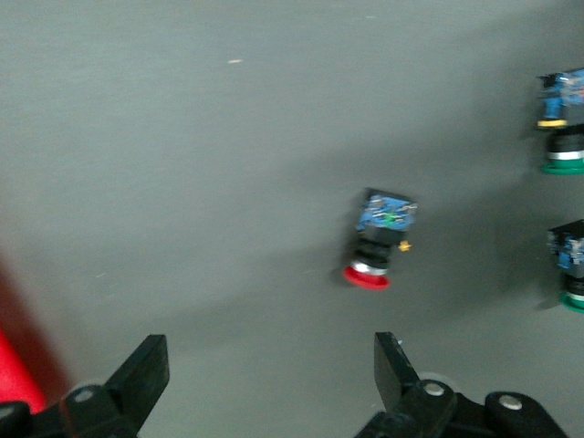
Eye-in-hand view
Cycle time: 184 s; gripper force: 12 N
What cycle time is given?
184 s

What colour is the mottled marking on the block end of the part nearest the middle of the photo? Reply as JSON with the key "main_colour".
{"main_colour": "blue"}

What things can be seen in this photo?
Three small button-like parts, black gripper fingers, a red object at the edge, a grey surface

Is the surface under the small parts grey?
Yes, it's grey.

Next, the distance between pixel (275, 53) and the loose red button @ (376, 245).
approx. 6.5 inches

